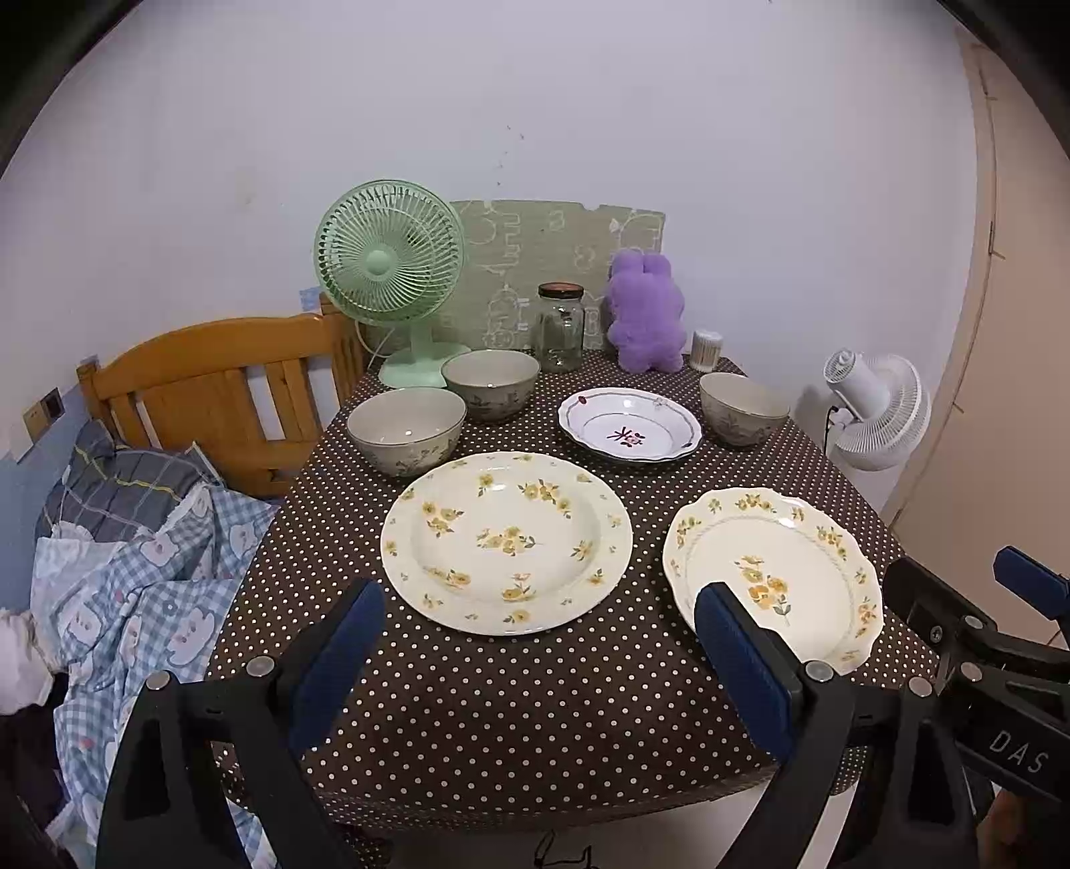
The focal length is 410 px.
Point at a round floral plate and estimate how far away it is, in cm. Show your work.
Position in the image: (495, 544)
Endpoints: (380, 543), (631, 543)
Apparent span = 631 - 380 = 251 px
Real span ≈ 20.1 cm
Depth = focal length × real span / apparent span = 410 × 20.1 / 251 = 32.8 cm
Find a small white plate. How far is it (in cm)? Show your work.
Position in the image: (622, 424)
Endpoints: (558, 414), (701, 436)
Apparent span = √((701 - 558)² + (436 - 414)²) = 145 px
Real span ≈ 17.2 cm
Depth = focal length × real span / apparent span = 410 × 17.2 / 145 = 48.6 cm
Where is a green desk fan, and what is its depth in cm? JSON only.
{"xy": [388, 255], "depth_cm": 44.5}
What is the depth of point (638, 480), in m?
0.437
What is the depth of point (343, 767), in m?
0.187
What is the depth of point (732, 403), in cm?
52.1
